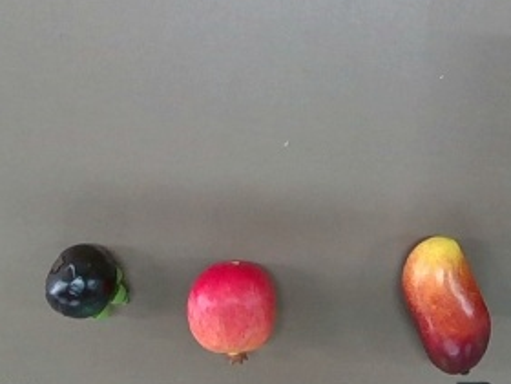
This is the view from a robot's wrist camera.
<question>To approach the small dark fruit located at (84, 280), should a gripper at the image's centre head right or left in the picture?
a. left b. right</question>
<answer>a</answer>
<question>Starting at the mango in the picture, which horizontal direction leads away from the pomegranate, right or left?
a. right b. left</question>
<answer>a</answer>
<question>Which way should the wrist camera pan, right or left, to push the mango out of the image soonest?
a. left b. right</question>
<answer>a</answer>
